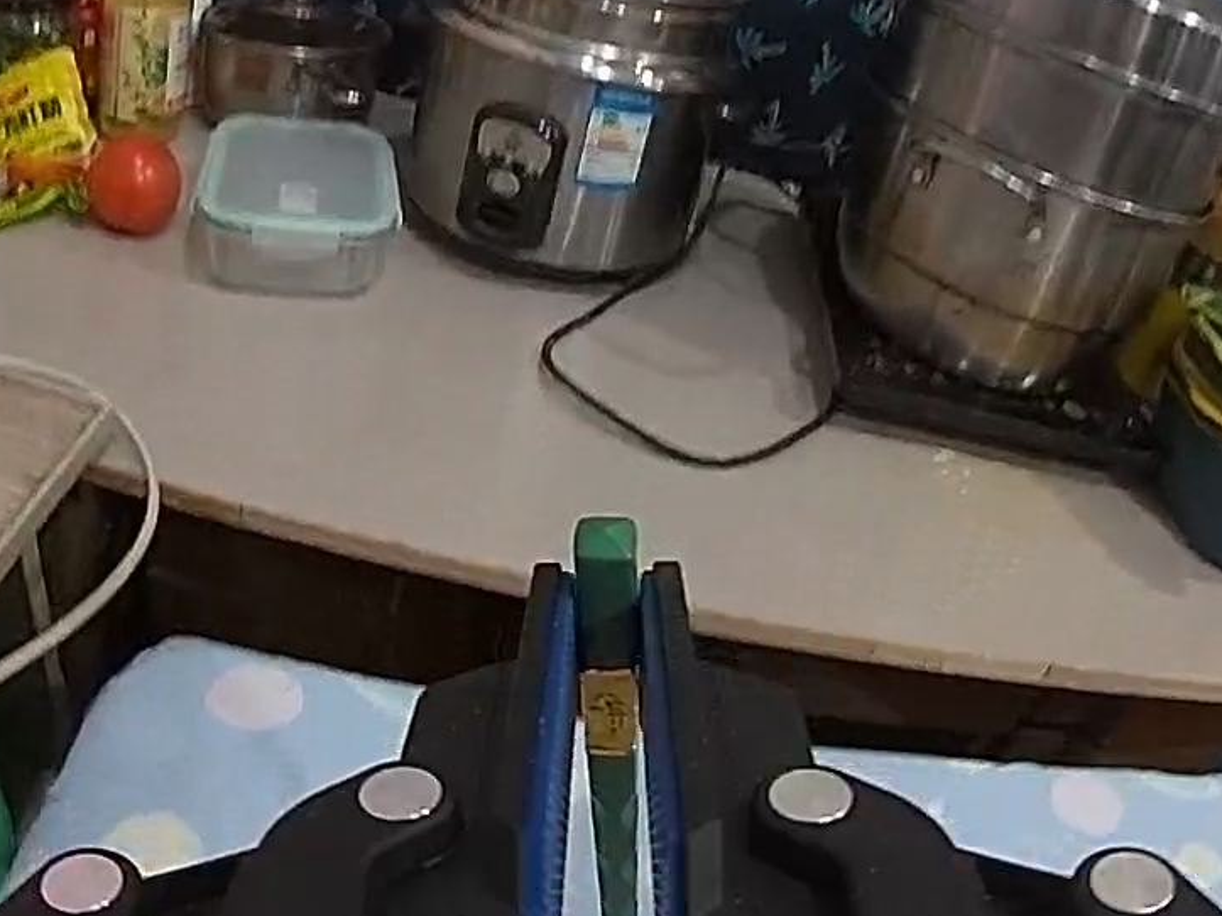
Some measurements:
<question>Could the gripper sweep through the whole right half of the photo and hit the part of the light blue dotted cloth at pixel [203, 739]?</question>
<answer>No</answer>
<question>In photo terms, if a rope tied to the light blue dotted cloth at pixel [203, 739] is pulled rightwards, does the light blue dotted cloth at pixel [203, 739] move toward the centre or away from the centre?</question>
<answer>Toward the centre</answer>
